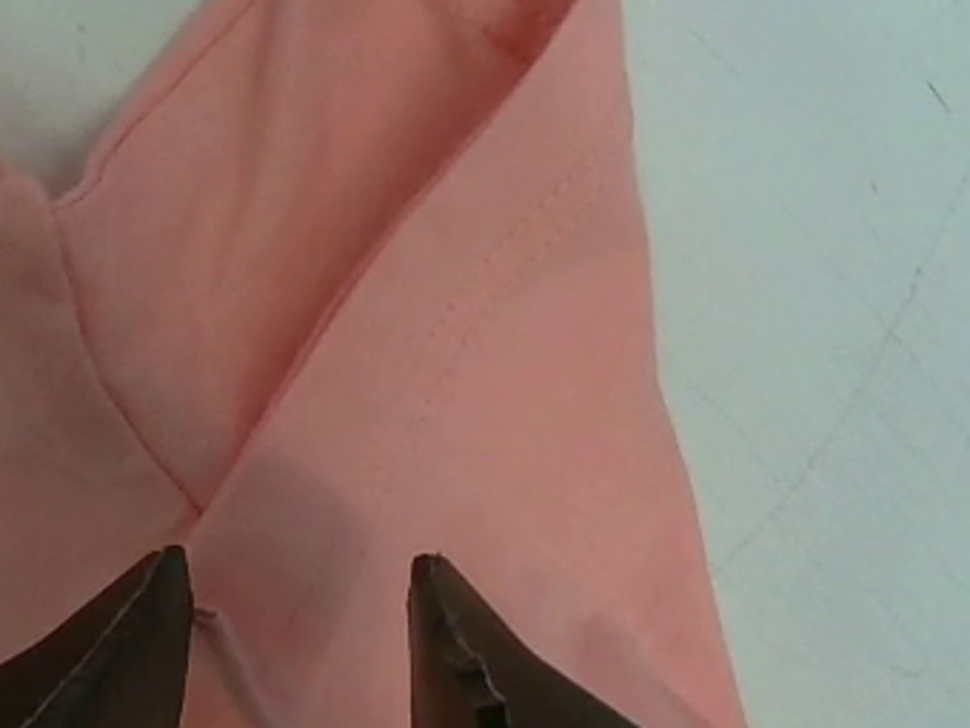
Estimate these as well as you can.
**Question:** Does the direction the gripper faces take it within 0.02 meters of the turned-over sleeve @ column 429, row 12?
**Answer:** no

**Question:** How far does the arm still need to advance before the fingertips are even with the turned-over sleeve @ column 429, row 12 in meters? Use a full sentence.
**Answer:** Along the gripper's pointing direction, the turned-over sleeve @ column 429, row 12 lies ahead of the fingertips by 0.079 meters.

